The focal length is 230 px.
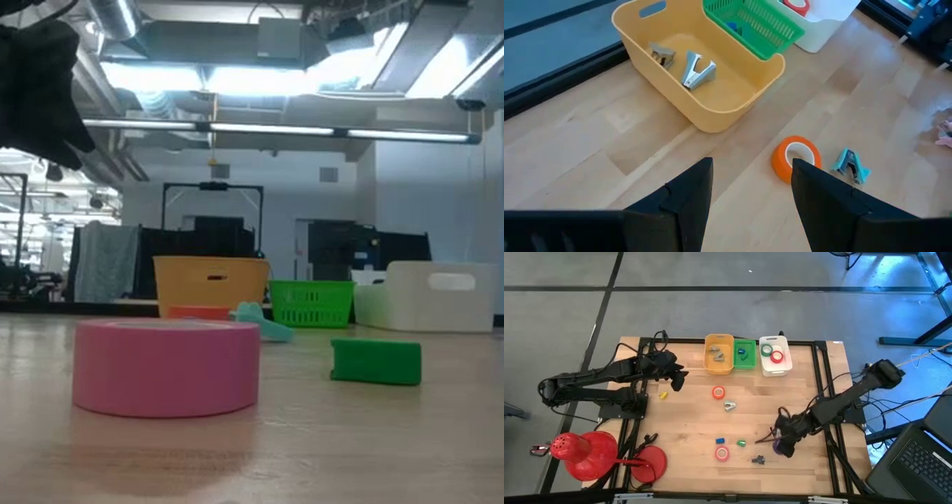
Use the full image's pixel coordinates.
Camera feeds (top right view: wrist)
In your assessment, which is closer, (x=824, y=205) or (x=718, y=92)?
(x=824, y=205)

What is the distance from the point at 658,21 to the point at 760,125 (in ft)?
0.71

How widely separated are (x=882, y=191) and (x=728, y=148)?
23.7 centimetres

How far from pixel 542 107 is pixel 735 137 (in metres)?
0.25

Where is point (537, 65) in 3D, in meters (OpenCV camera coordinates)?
(-1.060, -0.343, 1.236)

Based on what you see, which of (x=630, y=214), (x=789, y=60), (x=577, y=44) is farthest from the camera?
(x=577, y=44)

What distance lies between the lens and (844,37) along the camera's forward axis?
500 millimetres

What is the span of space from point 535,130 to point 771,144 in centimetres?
29.6

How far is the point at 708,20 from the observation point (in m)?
0.35

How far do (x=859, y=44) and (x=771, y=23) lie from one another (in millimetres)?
233

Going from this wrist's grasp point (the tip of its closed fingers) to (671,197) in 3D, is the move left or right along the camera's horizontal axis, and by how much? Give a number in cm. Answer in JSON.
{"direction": "left", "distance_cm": 2.7}

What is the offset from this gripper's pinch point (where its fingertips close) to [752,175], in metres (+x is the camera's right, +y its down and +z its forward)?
(0.019, 0.043, 0.188)

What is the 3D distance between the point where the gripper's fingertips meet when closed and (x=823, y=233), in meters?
0.04

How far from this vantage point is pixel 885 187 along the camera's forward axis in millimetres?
333

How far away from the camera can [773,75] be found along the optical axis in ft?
1.03

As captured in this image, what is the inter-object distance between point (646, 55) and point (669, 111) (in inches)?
3.29

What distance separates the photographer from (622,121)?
29.4 cm

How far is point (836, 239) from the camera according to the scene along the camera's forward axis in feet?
0.22

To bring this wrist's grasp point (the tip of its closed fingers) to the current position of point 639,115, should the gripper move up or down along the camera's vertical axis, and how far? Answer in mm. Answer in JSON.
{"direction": "up", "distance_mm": 37}

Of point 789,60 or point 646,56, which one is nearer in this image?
point 646,56

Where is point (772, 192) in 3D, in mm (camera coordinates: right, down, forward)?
(55, 83, 292)

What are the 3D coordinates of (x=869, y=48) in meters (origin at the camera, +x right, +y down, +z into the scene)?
(0.310, -0.179, 0.501)

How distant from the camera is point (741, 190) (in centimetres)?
28.5

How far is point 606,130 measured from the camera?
28.3 centimetres

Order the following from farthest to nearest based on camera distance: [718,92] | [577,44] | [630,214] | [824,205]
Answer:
[577,44]
[718,92]
[824,205]
[630,214]

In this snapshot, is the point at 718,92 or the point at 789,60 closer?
the point at 718,92

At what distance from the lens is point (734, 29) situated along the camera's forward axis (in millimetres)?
402
